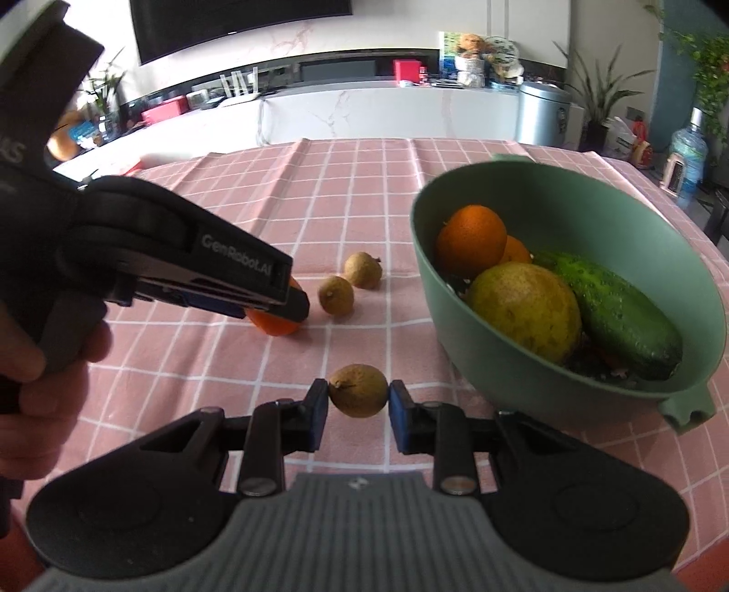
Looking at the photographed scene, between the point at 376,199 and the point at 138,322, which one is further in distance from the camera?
the point at 376,199

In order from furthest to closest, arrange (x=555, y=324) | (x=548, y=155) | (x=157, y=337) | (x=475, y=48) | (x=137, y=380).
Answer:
1. (x=475, y=48)
2. (x=548, y=155)
3. (x=157, y=337)
4. (x=137, y=380)
5. (x=555, y=324)

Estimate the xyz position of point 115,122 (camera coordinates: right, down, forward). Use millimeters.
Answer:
(-1506, -1137, 1458)

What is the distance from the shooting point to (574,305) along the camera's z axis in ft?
0.479

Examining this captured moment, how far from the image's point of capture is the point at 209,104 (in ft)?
4.759

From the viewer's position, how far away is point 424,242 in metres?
0.176

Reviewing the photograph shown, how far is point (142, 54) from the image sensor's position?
118.8 cm

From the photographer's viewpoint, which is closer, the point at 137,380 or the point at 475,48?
the point at 137,380

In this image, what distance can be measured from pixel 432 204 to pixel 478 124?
1.575 metres

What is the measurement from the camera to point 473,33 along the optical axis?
1252mm

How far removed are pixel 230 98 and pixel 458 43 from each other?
121.0 cm

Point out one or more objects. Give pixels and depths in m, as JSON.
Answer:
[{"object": "yellow fruit", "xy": [524, 312], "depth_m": 0.145}, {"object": "cucumber", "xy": [620, 310], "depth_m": 0.126}, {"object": "green bowl", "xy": [456, 337], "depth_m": 0.137}, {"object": "small brown longan", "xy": [359, 390], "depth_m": 0.129}]

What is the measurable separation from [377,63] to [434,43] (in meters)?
0.327

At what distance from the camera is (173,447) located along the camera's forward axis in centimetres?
6.9

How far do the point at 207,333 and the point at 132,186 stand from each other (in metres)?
0.170

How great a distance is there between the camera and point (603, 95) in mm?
1202

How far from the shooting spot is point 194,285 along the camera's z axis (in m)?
0.105

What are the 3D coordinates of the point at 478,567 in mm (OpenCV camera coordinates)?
(17, 36, 35)
